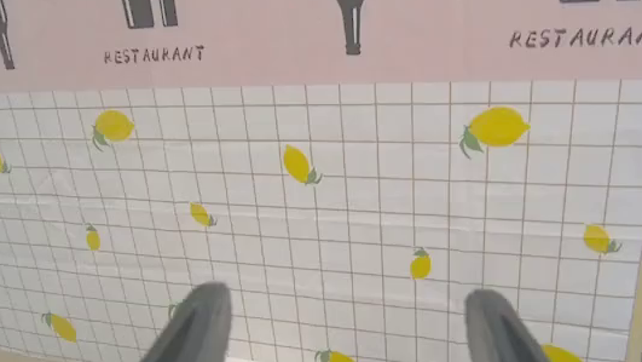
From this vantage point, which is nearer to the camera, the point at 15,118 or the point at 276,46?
the point at 276,46

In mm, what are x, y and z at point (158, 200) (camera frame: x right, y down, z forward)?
(-265, 34, 986)

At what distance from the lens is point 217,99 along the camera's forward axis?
893 mm

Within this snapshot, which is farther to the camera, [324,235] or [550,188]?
[324,235]

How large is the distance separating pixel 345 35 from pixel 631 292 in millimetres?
499

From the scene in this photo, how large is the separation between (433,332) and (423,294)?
0.063m

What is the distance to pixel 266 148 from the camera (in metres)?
0.891

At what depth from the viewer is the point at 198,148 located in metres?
0.930

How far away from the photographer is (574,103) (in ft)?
2.383

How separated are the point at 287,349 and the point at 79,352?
1.574ft

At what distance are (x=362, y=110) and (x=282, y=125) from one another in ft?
0.398

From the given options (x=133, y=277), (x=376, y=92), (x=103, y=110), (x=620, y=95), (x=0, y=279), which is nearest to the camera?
(x=620, y=95)

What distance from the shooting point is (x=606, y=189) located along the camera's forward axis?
0.737 meters

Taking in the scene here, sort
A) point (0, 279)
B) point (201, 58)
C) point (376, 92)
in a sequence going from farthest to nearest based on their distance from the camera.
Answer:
point (0, 279) > point (201, 58) > point (376, 92)

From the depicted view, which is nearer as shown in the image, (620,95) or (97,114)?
(620,95)

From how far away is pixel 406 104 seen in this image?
2.619 feet

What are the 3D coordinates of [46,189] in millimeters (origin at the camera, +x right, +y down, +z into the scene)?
(-485, 16, 1066)

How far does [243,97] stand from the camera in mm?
879

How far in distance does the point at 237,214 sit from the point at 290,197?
100mm

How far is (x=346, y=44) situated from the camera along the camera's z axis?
805 millimetres

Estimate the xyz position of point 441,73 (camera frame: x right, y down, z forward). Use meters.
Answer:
(0.154, -0.134, 0.774)

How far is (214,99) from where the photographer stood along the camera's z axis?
894 millimetres

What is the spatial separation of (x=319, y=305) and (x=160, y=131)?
37.0 centimetres
